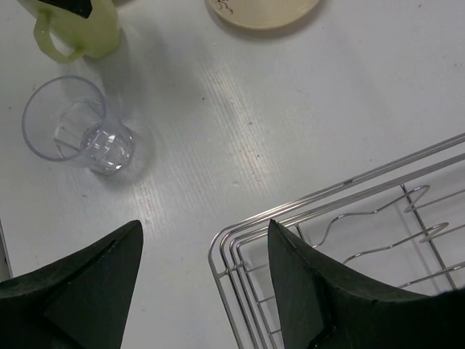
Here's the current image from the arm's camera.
### Tell me the sideways distance I'd have to cover to line up with the rack at (390,221). Use millimetres. Count right as positive.
184

### How far ahead of your fingertips is the rack at (390,221), counting only the way the gripper faces? Use millimetres.
100

### If the end effector travels 150 millimetres straight along where it's pointed, does it stop short of the cream plate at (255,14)? Answer yes or no.
Yes

### What's the along-axis gap between the gripper tips and the pale yellow-green mug? Use millimetres.
263

### For alignment with the cream plate, what lateral step should the arm take? Use millimetres. Positive means right.
51

